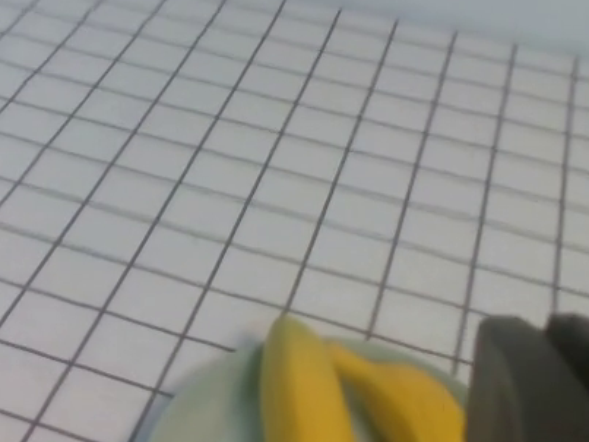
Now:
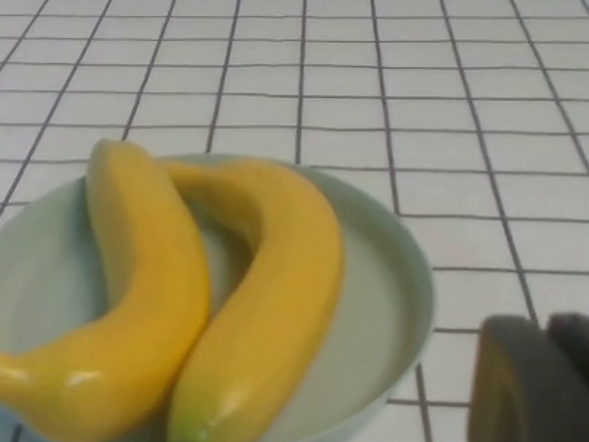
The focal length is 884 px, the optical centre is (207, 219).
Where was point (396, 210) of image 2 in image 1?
hidden
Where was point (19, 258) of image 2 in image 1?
[192, 418]
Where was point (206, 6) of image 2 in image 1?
[397, 114]
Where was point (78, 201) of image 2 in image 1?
[251, 367]
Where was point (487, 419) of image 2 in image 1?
on the gripper
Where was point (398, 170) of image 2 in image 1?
hidden
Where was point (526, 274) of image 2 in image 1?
out of view
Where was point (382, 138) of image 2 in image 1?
hidden
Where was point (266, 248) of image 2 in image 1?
out of view
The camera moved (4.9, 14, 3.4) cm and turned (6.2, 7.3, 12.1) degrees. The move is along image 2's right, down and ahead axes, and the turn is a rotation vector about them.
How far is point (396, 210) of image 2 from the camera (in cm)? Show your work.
Same point in image 1: hidden, so can't triangulate
Estimated depth: about 45.5 cm
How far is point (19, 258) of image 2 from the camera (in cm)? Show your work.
Same point in image 1: (192, 418)
Lens distortion: small
With the camera's turn undone = (192, 418) rotated by (-6.2, -7.3, -12.1) degrees = (131, 534)
Shift in y = 534 - 258 = 276 px
Pixels from centre = 534 - 219 = 315 px
Depth = (focal length * move down - pixels from centre * move ahead) / shift = (884 * 14 - 315 * 3.4) / 276 = (12376 - 1071) / 276 = 11305 / 276 = 41.0 cm
